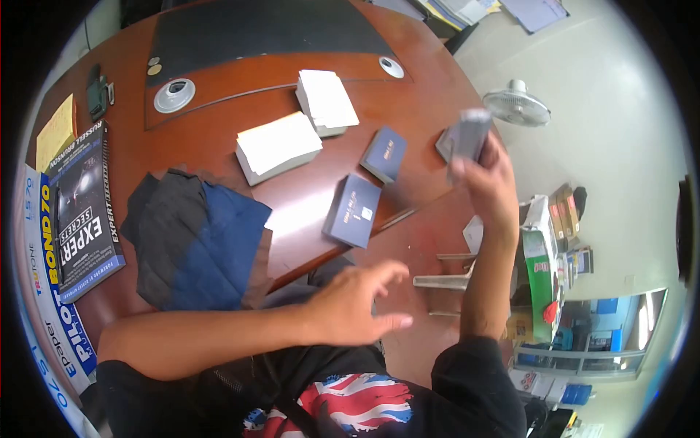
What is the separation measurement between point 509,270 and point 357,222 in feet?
0.782

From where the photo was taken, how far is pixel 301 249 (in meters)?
0.374

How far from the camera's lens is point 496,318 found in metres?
0.289

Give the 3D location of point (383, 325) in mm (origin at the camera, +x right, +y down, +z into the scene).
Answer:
(34, 107, 233)

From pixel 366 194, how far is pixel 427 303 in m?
1.253

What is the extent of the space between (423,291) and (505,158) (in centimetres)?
123.4

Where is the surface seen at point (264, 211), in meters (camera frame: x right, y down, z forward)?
(-0.106, -0.023, 0.251)

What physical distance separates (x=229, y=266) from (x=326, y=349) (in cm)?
22.6

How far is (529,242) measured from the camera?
1003 mm

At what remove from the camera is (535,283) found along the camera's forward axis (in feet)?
3.428

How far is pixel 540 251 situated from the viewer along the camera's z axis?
95.5 centimetres

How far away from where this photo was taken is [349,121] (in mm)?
280

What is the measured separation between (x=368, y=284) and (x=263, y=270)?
12.4 cm

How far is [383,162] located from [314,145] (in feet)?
0.379

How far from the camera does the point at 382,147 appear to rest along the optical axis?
32.6 cm

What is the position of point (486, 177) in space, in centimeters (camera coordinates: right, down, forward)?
(15.0, -6.0, 21.5)

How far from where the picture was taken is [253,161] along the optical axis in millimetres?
211

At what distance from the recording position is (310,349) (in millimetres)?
333
